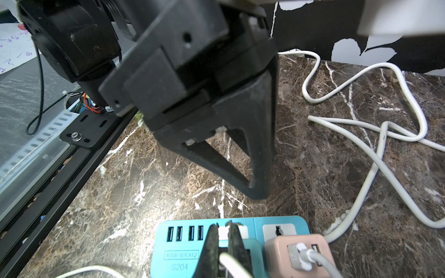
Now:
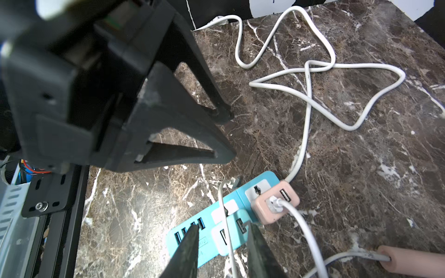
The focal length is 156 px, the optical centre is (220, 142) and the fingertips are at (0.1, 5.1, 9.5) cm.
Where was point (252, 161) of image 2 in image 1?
[282, 198]
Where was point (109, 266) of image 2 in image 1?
[95, 223]
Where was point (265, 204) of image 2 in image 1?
[285, 250]
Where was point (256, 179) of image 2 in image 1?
[281, 219]
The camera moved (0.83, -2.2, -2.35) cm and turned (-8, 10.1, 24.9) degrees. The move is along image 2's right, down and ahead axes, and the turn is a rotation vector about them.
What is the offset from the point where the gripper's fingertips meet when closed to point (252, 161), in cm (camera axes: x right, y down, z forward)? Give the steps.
Same point in image 1: (282, 198)
Lens distortion: small, but non-square pixels can throw off triangulation
Estimated depth: about 24.9 cm
Right of the camera: about 5.2 cm
Down from the camera: about 2.8 cm
From the fingertips = (right, down, depth) - fingertips = (5.2, 2.8, 24.9) - (0.1, 5.1, 9.5) = (5.1, -2.3, 15.4) cm
Between the fingers? no
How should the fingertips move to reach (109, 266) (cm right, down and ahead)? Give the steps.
Same point in image 1: (95, 223)
Lens distortion: small
With the camera's turn undone = (95, 223) rotated by (8, -10.1, -24.9) degrees = (105, 259)
Shift in y = 259 - 266 = -7 px, too small to triangulate
Estimated depth: about 20.6 cm
Right of the camera: about -14.7 cm
Down from the camera: about 15.3 cm
From the fingertips = (right, down, depth) - fingertips = (-14.7, 15.3, 20.6) - (0.1, 5.1, 9.5) = (-14.8, 10.2, 11.1) cm
Between the fingers? no
